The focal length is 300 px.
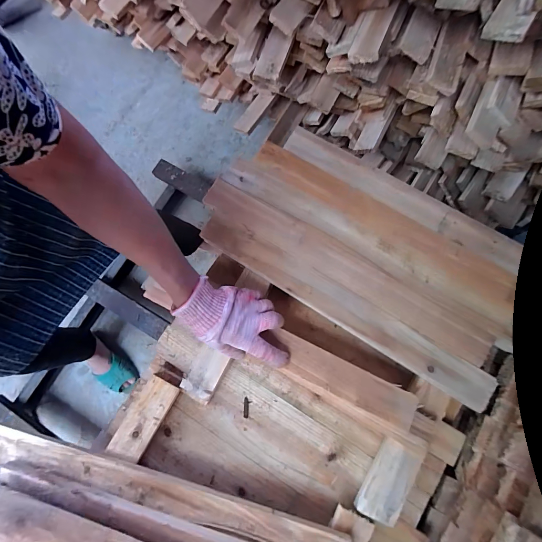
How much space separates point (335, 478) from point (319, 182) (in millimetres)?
477

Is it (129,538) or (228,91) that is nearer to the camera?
(129,538)

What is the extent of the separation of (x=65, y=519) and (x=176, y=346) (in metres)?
0.264

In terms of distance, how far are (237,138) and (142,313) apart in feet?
2.369

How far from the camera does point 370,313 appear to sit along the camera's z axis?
0.469 metres

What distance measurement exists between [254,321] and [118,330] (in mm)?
784

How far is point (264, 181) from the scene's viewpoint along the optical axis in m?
0.526

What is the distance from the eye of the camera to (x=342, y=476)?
47.5 cm

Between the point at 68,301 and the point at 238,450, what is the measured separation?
0.452 meters

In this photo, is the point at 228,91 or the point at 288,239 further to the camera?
the point at 228,91

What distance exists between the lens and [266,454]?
49.0 cm

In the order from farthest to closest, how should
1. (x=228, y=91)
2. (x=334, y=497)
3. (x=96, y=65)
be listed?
(x=96, y=65) > (x=228, y=91) > (x=334, y=497)

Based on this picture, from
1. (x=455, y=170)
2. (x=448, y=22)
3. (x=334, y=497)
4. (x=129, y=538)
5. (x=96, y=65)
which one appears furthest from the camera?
(x=96, y=65)

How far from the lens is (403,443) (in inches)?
17.32

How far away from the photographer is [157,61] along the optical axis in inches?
47.36

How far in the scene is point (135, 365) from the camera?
1017 millimetres

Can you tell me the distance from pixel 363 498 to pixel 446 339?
0.867 feet

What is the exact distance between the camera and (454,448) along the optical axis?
473 millimetres

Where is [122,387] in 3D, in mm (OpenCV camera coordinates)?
(-484, 378, 991)

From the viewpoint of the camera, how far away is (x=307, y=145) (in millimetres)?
533

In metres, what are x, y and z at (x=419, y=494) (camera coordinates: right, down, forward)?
(0.226, 0.341, 0.465)

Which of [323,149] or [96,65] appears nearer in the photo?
[323,149]

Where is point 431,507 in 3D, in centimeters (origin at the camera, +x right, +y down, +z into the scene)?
(25.2, 37.0, 47.6)
